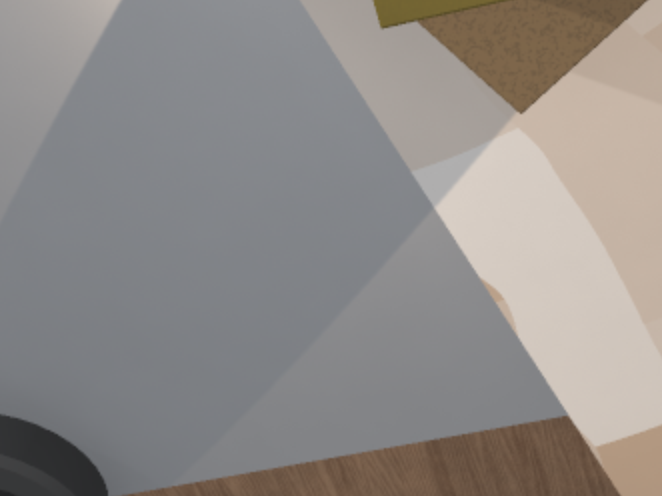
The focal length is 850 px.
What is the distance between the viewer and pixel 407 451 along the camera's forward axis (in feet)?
4.32

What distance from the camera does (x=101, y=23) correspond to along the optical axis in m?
0.25

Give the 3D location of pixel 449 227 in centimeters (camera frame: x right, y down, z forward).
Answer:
(4.0, -0.7, 28.3)

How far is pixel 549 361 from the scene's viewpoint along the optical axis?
1.031 feet

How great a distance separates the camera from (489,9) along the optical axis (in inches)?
7.65

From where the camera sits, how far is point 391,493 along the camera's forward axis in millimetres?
1376

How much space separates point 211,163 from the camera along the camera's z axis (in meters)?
0.28

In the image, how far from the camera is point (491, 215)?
0.28 meters

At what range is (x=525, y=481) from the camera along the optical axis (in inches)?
52.71

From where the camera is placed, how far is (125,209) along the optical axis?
0.29m
